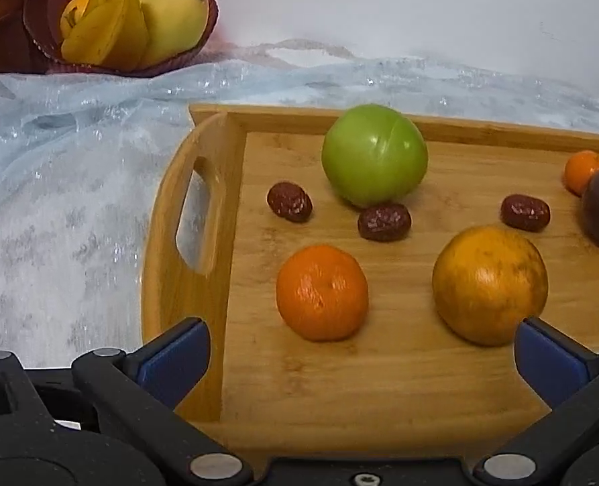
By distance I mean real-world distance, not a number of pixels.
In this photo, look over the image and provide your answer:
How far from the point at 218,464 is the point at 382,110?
0.240 m

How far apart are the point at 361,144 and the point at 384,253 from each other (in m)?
0.060

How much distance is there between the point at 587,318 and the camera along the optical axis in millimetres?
236

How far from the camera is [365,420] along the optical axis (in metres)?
0.192

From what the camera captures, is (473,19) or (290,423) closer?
(290,423)

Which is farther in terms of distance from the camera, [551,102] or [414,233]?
[551,102]

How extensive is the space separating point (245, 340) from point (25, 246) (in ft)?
0.514

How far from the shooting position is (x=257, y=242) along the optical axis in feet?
0.891

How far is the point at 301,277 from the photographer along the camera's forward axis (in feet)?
0.686

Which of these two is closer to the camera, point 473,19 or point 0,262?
point 0,262

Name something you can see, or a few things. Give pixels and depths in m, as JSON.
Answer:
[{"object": "red bowl", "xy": [51, 14], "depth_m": 0.460}, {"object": "wooden tray", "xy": [422, 381], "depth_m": 0.208}, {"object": "pale tablecloth", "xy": [32, 207], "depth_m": 0.300}, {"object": "green apple", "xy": [373, 156], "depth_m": 0.263}]

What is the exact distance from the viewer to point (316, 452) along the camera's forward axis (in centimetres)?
16.4

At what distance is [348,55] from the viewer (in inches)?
24.98

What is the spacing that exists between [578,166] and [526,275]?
17.4 cm

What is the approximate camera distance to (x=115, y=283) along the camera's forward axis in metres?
0.246

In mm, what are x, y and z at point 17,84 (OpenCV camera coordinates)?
(-240, -124, 357)

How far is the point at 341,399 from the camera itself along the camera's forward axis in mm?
200

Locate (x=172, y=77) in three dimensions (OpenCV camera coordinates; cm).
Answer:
(-11.3, -13.9, 40.6)
